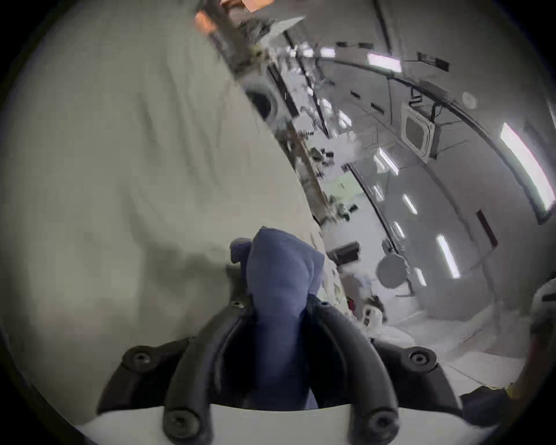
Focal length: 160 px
Operator: For this image, determine the depth of the surface at (385,278). In millimeters, please. Answer in JSON.
Robot: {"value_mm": 3147}
Operator: Depth order question: does the surface at (239,102) come after the surface at (168,272) going away from the camera? Answer in JSON.
Robot: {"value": true}
Operator: Could you check which is nearer to the camera, the surface at (138,199) or the surface at (202,324)? Answer in JSON.
Robot: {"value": "surface at (138,199)"}
Operator: Compare the surface at (144,251) with the surface at (207,306): which one is closer to the camera? Answer in JSON.
Robot: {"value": "surface at (144,251)"}
Operator: The surface at (239,102) is how far from the surface at (168,272) (millimeters)? Answer in JSON.
Robot: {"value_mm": 611}
Operator: How far apart, point to point, are the surface at (207,306) and the surface at (385,278) (millimeters)? Answer in JSON.
Robot: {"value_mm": 4101}
